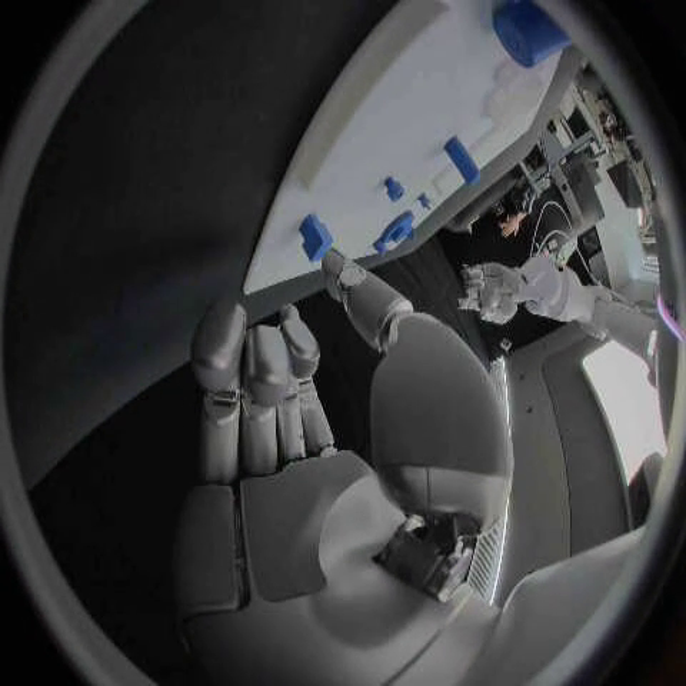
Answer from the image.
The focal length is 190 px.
quick q: the surface at (292, 130) farther from cam than the surface at (255, 225)?
[A] No
[B] Yes
-> A
The surface at (502, 336) or the surface at (270, 216): which one is farther away from the camera?
[A] the surface at (270, 216)
[B] the surface at (502, 336)
-> B
Out of the surface at (216, 225) and the surface at (426, 205), which is closer in?
[A] the surface at (426, 205)
[B] the surface at (216, 225)
-> B
